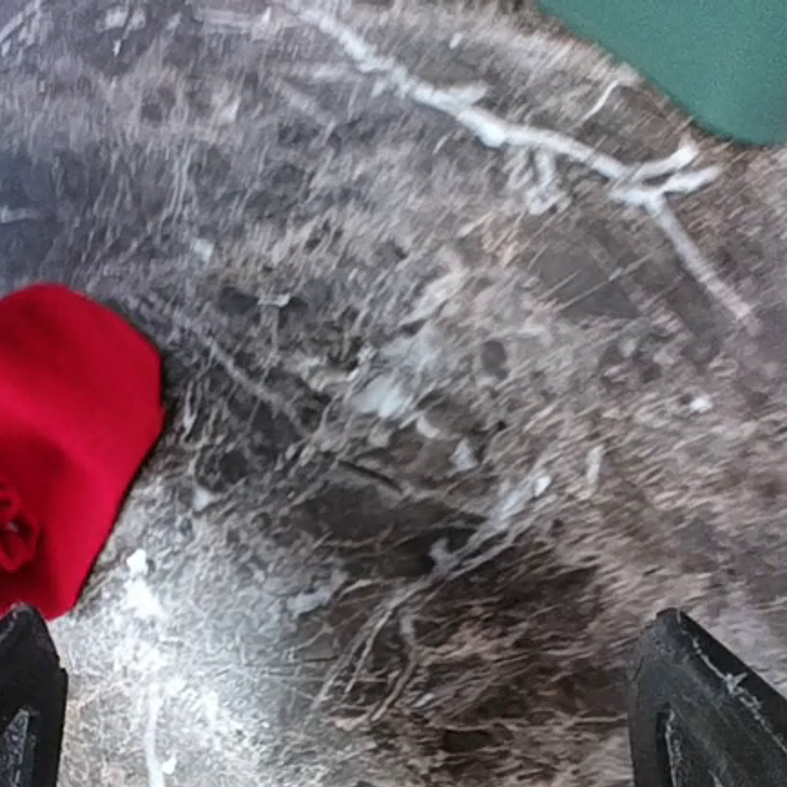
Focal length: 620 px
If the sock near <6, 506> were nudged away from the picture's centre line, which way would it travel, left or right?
left

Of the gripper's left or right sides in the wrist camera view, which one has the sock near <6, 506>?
left

